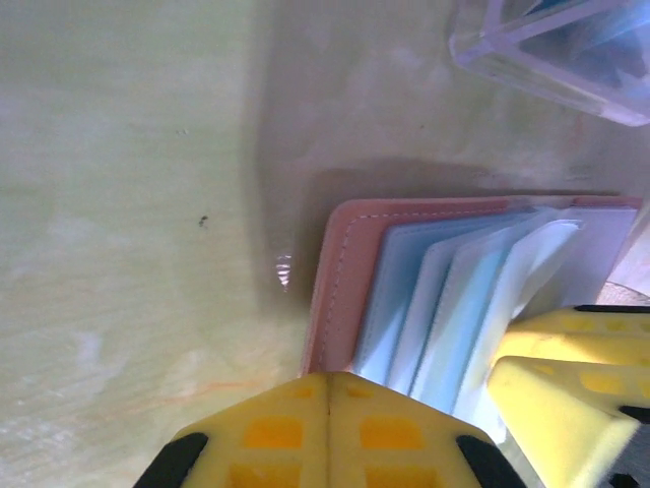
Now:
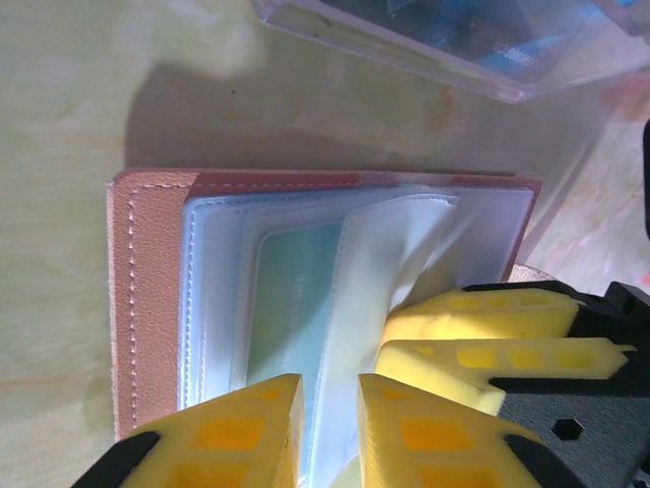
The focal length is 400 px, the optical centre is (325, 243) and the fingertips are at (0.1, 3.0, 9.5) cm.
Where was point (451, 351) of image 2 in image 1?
[573, 373]
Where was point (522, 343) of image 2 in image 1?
[645, 371]
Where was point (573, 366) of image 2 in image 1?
out of view
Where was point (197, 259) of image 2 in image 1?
[386, 280]
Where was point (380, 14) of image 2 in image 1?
[563, 58]
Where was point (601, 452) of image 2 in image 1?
out of view
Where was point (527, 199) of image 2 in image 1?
[630, 218]
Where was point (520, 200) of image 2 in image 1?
[624, 219]
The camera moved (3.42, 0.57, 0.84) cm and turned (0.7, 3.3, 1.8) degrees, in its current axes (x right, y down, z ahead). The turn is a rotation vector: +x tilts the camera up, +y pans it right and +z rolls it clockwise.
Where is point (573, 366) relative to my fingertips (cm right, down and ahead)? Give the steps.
Same point in image 1: out of view, so can't triangulate
Depth ≈ 10.0 cm
Right of the camera = (x − centre x) × depth / focal length = (573 − 325) × 10.0 / 400 = 6.2 cm
Down from the camera = (y − centre y) × depth / focal length = (366 − 243) × 10.0 / 400 = 3.1 cm
From the fingertips = (right, down, depth) − fingertips = (6.2, 3.1, 10.0) − (0.1, 3.0, 9.5) = (6.1, 0.1, 0.5) cm
Between the fingers? no
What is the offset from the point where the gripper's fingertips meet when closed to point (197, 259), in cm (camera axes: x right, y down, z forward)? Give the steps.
Same point in image 1: (386, 280)
Lens distortion: small
With the camera's turn undone = (386, 280) rotated by (-0.7, -3.3, -1.8) degrees = (364, 283)
Shift in x = 364 − 197 = 167 px
Pixels from centre = 364 − 325 = 39 px
Depth = (focal length × move right − pixels from centre × move ahead) / shift = (400 × 3.42 − 39 × 0.84) / 167 = (1368 − 32.76) / 167 = 1335.24 / 167 = 8.0 cm
Right of the camera = (x − centre x) × depth / focal length = (197 − 325) × 8.0 / 400 = -2.6 cm
Down from the camera = (y − centre y) × depth / focal length = (259 − 243) × 8.0 / 400 = 0.3 cm
From the fingertips = (right, down, depth) − fingertips = (-2.6, 0.3, 8.0) − (0.1, 3.0, 9.5) = (-2.7, -2.7, -1.5) cm
Between the fingers? no
